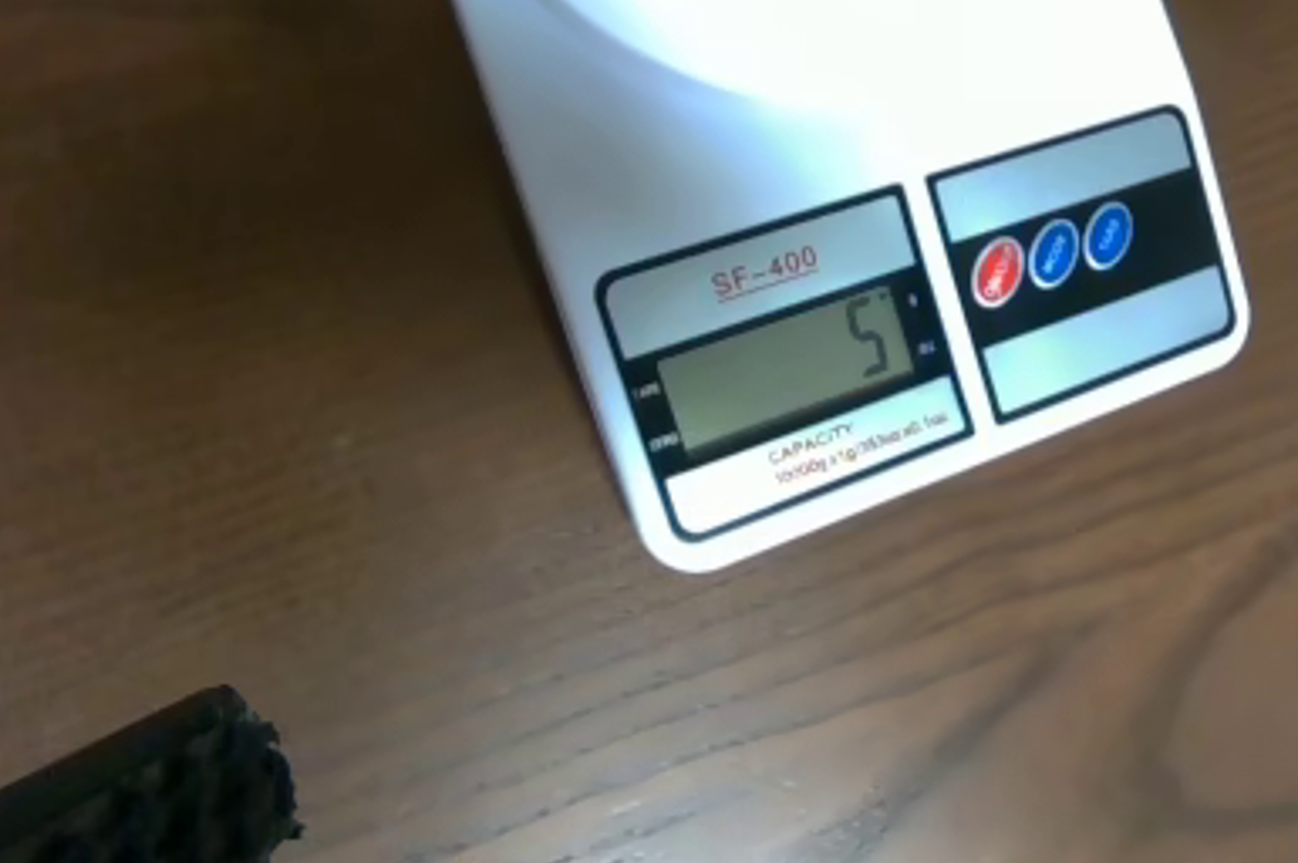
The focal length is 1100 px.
Lengthwise, the display at (x=824, y=352) comes in at around 51mm.
The real width of the display at (x=824, y=352) is roughly 18mm.
The camera depth at the white scale at (x=861, y=163) is 225mm.
The display at (x=824, y=352) appears at a camera distance of 223mm.
